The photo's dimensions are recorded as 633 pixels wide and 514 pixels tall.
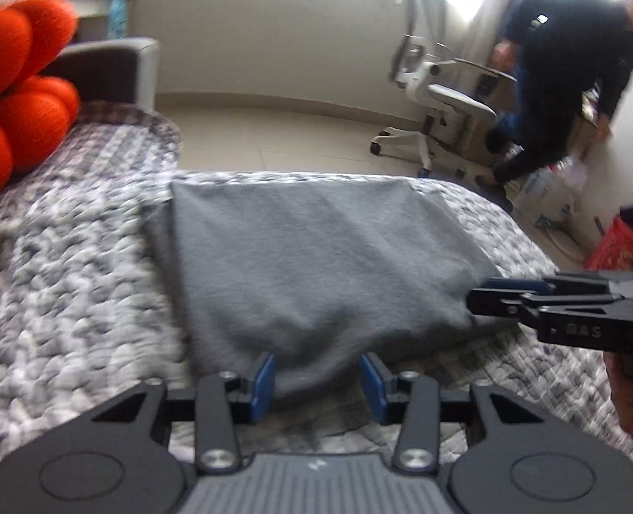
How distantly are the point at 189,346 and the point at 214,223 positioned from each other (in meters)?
0.097

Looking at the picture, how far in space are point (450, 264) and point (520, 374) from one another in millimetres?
107

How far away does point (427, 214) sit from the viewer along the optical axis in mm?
323

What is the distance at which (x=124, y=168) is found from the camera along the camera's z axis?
400 mm

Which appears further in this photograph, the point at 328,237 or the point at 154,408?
the point at 328,237

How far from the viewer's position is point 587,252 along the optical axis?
146.4cm

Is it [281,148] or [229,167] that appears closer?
[229,167]

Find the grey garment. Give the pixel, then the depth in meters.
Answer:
[313, 261], 0.225 meters

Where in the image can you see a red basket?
(615, 247)

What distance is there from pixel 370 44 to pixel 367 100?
40.2 centimetres

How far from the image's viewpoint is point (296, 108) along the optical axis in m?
2.036

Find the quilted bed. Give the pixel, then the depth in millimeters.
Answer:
[72, 302], 175 millimeters

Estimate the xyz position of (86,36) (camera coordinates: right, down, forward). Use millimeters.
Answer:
(-1152, -1149, 1136)

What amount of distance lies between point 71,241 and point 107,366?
0.395ft

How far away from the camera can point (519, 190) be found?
1699mm

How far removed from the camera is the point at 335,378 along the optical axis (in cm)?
17.0

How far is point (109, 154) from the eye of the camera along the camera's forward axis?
1.262 ft

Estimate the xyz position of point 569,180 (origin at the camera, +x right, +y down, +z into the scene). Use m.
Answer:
(1.317, -0.430, 1.369)

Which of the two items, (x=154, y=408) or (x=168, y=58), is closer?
(x=154, y=408)

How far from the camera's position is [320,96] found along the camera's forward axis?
203.7cm
